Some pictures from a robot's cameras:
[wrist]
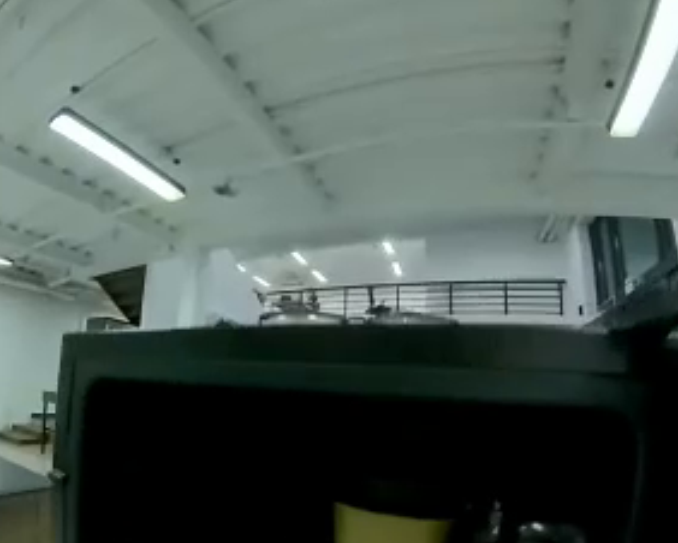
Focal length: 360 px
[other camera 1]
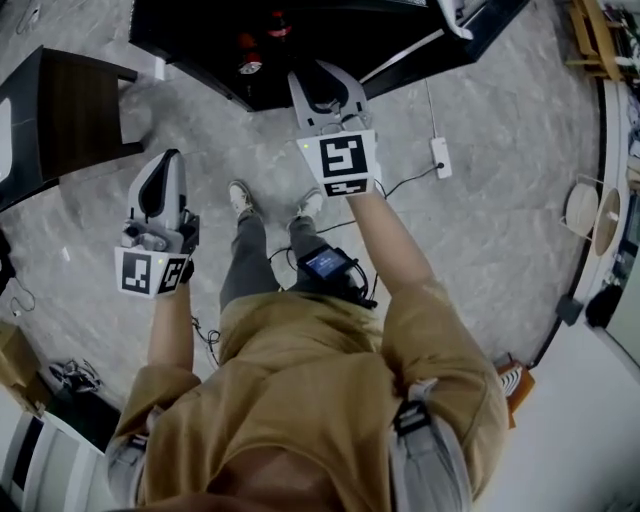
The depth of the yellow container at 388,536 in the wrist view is 25.8 centimeters.
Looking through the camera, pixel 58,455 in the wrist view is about 19.7 centimeters away.
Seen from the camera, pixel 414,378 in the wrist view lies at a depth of 17.2 centimeters.
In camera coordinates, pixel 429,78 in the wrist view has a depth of 237.5 centimeters.
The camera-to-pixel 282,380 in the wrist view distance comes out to 18.4 centimeters.
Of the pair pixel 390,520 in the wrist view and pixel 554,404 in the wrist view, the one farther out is pixel 390,520 in the wrist view.
